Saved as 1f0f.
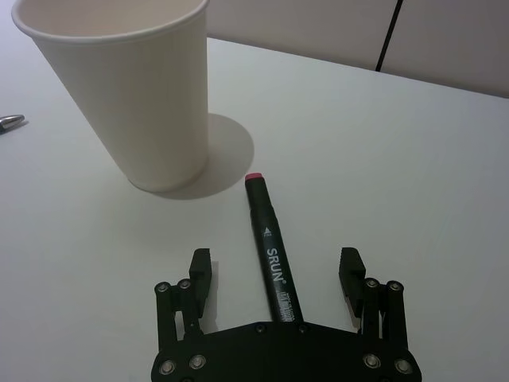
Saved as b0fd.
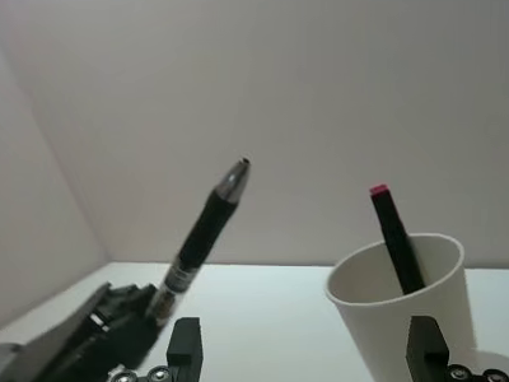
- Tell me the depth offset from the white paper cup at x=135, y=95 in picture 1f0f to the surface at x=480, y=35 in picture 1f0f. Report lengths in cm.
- Approx. 11.8 cm
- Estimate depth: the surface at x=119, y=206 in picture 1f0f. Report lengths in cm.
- Approx. 21.4 cm
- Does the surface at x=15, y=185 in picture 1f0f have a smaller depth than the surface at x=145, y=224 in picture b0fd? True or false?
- True
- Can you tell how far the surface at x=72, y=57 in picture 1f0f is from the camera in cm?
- Approx. 13.1 cm
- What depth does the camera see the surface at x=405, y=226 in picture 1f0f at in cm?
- Approx. 20.6 cm
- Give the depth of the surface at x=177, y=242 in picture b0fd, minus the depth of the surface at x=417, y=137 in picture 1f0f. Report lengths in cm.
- 58.6 cm
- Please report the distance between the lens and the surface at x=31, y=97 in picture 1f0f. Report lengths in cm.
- Approx. 28.7 cm
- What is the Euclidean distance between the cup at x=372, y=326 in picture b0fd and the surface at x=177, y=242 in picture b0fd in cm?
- Approx. 59.5 cm
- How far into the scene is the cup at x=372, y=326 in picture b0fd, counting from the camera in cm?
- Approx. 28.3 cm
